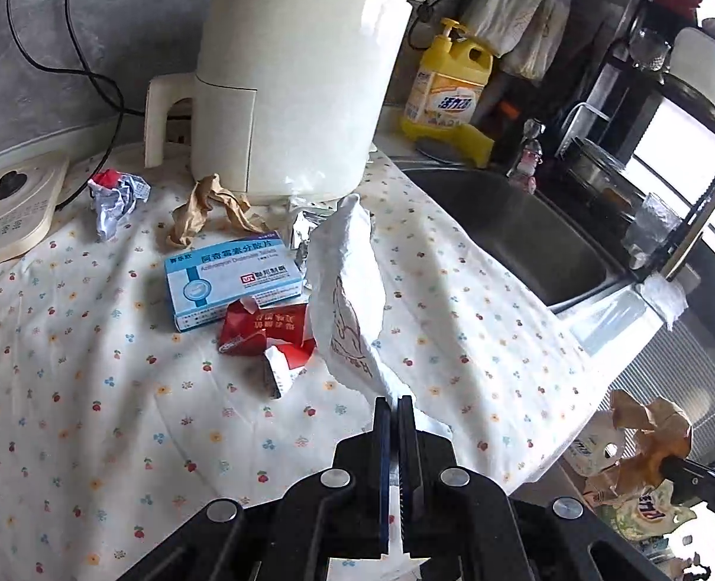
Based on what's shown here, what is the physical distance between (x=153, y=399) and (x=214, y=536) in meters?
0.186

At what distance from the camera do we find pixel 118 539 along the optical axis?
13.6 cm

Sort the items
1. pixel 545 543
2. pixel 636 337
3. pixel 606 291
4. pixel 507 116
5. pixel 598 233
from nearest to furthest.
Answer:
pixel 545 543 → pixel 636 337 → pixel 606 291 → pixel 598 233 → pixel 507 116

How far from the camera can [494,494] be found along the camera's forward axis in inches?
2.53

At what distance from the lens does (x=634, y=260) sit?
1.350ft

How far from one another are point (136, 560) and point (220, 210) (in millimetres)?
323

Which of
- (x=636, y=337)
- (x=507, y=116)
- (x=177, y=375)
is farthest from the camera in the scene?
(x=507, y=116)

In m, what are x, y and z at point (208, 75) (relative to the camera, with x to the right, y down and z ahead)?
(-0.143, -0.202, 0.278)

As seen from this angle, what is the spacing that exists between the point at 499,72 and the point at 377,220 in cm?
49.8

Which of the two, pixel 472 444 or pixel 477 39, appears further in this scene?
pixel 477 39

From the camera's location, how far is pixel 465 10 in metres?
0.494

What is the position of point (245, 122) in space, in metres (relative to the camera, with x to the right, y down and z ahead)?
(-0.105, -0.155, 0.299)

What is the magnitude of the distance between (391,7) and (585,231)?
0.512 meters

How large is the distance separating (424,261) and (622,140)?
2.358ft

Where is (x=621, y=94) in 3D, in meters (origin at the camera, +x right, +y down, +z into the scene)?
(0.576, -0.459, 0.568)

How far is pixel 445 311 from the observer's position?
310mm

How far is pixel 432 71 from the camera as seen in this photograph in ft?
1.761

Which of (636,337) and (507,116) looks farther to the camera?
(507,116)

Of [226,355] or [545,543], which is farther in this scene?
[226,355]

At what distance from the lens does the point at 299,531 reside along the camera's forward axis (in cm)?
5.8

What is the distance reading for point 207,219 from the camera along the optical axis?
0.344 m

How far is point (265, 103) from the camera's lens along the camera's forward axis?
290 mm

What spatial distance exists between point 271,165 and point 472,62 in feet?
1.500
